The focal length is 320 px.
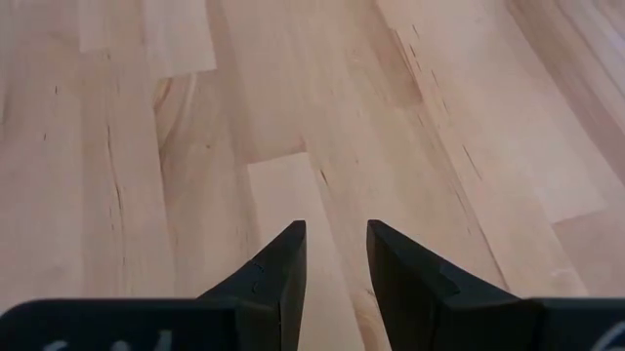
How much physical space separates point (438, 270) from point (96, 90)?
0.238 metres

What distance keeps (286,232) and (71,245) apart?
0.485 feet

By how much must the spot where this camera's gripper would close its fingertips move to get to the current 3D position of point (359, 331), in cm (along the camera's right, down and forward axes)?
(1.5, 6.2, 5.5)

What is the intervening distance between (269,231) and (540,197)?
6.85 inches

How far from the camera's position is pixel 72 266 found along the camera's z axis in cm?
16.7

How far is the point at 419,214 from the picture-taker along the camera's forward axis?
0.630 ft

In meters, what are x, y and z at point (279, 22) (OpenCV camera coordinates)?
(-0.024, -0.121, 0.246)

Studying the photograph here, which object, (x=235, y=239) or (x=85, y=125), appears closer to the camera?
(x=235, y=239)

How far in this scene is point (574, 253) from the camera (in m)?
0.189

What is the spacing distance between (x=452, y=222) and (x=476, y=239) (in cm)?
1.6

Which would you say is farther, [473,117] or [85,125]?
[473,117]

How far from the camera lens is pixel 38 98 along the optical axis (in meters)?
0.206

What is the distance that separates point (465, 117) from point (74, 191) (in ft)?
0.838

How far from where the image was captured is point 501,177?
0.206m

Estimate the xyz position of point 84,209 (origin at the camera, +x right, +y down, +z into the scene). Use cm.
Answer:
(-13.0, 1.8, 18.0)

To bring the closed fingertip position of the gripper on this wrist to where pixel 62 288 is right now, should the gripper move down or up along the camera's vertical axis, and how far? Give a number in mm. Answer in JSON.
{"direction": "down", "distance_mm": 39}

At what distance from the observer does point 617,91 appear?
0.242 m

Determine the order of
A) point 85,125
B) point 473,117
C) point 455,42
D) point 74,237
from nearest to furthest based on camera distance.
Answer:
1. point 74,237
2. point 85,125
3. point 473,117
4. point 455,42

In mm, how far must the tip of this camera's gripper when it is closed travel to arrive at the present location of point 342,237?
76

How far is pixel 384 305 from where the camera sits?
8.7 centimetres

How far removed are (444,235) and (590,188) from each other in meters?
0.110

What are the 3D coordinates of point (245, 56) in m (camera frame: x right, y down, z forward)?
(-0.048, -0.089, 0.231)

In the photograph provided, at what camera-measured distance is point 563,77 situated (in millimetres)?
243

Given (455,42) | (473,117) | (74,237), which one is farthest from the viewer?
(455,42)

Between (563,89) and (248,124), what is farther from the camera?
(563,89)

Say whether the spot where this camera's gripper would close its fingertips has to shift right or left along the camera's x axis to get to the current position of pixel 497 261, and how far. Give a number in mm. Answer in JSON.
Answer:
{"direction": "right", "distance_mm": 99}

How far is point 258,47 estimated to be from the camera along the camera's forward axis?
9.24 inches
